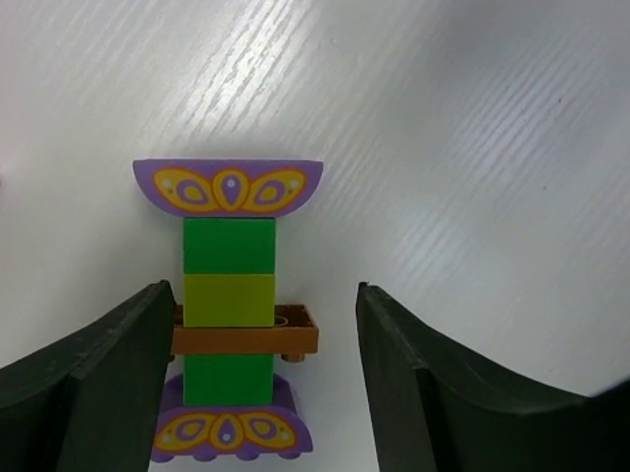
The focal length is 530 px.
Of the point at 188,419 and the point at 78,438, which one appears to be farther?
the point at 188,419

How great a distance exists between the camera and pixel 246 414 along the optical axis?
0.186 meters

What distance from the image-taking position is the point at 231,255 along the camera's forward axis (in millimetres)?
178

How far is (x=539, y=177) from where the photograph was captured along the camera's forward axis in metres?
0.226

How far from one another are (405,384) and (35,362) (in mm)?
63

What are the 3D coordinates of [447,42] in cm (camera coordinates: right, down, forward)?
(5.2, -7.6, 21.1)

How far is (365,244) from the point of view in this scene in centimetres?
21.8

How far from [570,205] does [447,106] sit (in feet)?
0.228

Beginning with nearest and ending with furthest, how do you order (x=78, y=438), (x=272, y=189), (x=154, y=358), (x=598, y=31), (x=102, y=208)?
(x=78, y=438) < (x=154, y=358) < (x=272, y=189) < (x=102, y=208) < (x=598, y=31)

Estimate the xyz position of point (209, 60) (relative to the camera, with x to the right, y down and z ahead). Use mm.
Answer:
(-40, -66, 197)

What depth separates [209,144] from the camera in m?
0.202

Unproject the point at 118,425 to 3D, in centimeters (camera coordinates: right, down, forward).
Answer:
(-3.8, 3.7, 10.1)

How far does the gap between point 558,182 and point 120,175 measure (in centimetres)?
17.9

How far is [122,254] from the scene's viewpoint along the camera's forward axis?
0.202 m

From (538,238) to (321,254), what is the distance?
94 millimetres

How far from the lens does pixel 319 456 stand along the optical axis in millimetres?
228

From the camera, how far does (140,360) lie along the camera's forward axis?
11.6cm

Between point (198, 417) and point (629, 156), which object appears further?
point (629, 156)

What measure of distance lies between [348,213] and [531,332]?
0.098 metres

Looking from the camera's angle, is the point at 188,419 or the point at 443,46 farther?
the point at 443,46

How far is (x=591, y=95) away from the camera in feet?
0.736

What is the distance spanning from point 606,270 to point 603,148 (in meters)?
0.053

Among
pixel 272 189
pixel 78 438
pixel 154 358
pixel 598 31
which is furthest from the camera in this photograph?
pixel 598 31
